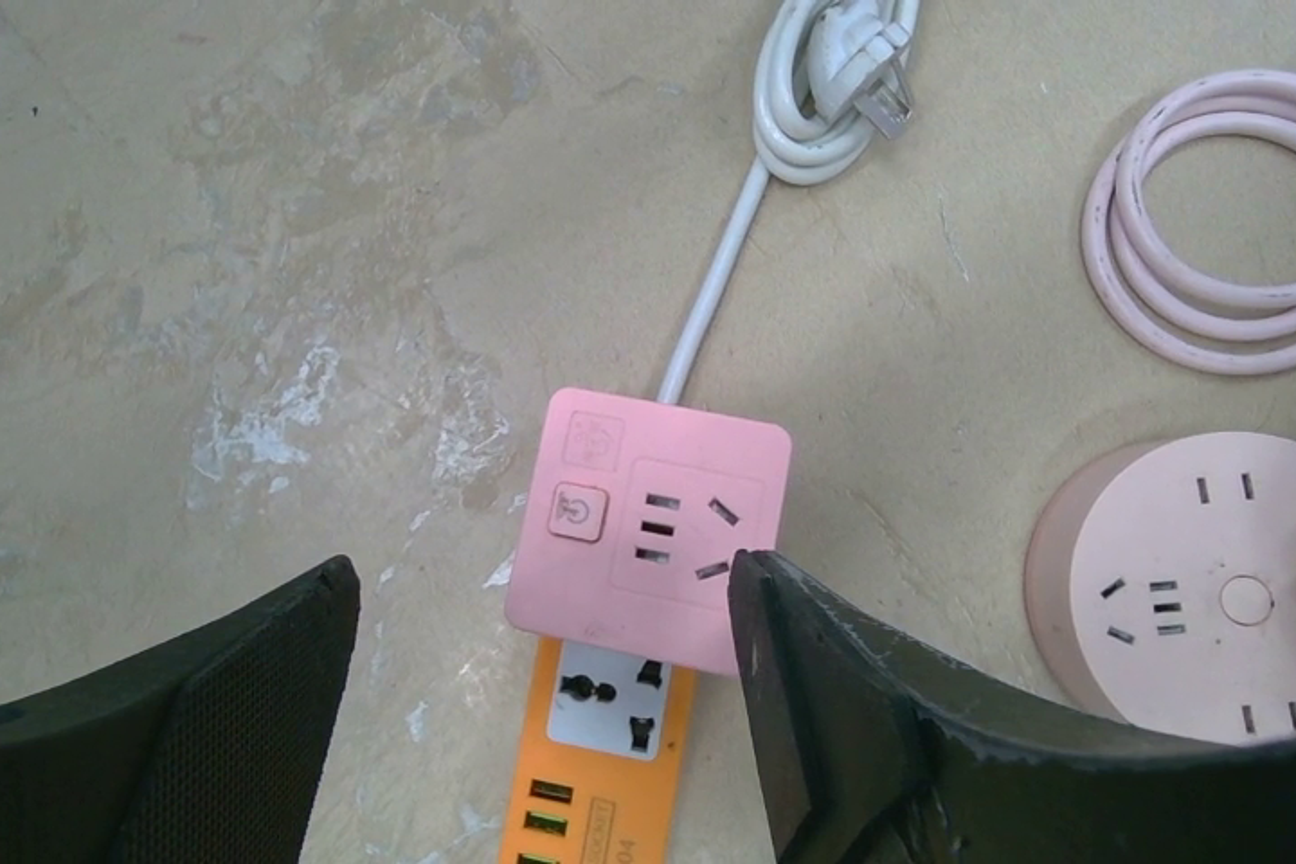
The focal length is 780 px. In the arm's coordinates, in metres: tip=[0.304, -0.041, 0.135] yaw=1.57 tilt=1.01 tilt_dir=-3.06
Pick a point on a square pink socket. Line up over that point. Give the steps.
Square pink socket: at (656, 495)
Going straight down, the gripper lands at: (577, 566)
Error right in the picture ≈ 0.018 m
Error up in the picture ≈ 0.016 m
Picture right, in the arm's axes = (cos(yaw), sin(yaw)) = (cos(1.57), sin(1.57)) = (0.001, 1.000)
Picture up, in the arm's axes = (-sin(yaw), cos(yaw)) = (-1.000, 0.001)
Move = error right × picture right + error up × picture up = 0.018 × (0.001, 1.000) + 0.016 × (-1.000, 0.001) = (-0.016, 0.018) m
Target = tip + move = (0.304, -0.041) + (-0.016, 0.018) = (0.288, -0.023) m
Length of the move = √((-0.016)² + 0.018²) = 0.024 m
Lined up to begin with (within 0.02 m)? 0.024 ≥ 0.02, so no
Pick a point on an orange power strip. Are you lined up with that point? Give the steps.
Orange power strip: at (593, 800)
Going straight down, the gripper lands at: (577, 566)
Error right in the picture ≈ -0.004 m
Error up in the picture ≈ -0.069 m
Picture right, in the arm's axes = (cos(yaw), sin(yaw)) = (cos(1.57), sin(1.57)) = (0.001, 1.000)
Picture up, in the arm's axes = (-sin(yaw), cos(yaw)) = (-1.000, 0.001)
Move = error right × picture right + error up × picture up = -0.004 × (0.001, 1.000) + (-0.069) × (-1.000, 0.001) = (0.069, -0.004) m
Target = tip + move = (0.304, -0.041) + (0.069, -0.004) = (0.373, -0.045) m
Length of the move = √(0.069² + (-0.004)²) = 0.069 m
Lined up (within 0.02 m)? 0.069 ≥ 0.02, so no
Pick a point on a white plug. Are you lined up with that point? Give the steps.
White plug: at (857, 44)
Going straight down, the gripper lands at: (577, 566)
Error right in the picture ≈ 0.081 m
Error up in the picture ≈ 0.162 m
Picture right, in the arm's axes = (cos(yaw), sin(yaw)) = (cos(1.57), sin(1.57)) = (0.001, 1.000)
Picture up, in the arm's axes = (-sin(yaw), cos(yaw)) = (-1.000, 0.001)
Move = error right × picture right + error up × picture up = 0.081 × (0.001, 1.000) + 0.162 × (-1.000, 0.001) = (-0.162, 0.081) m
Target = tip + move = (0.304, -0.041) + (-0.162, 0.081) = (0.142, 0.040) m
Length of the move = √((-0.162)² + 0.081²) = 0.181 m
Lined up (within 0.02 m)? 0.181 ≥ 0.02, so no
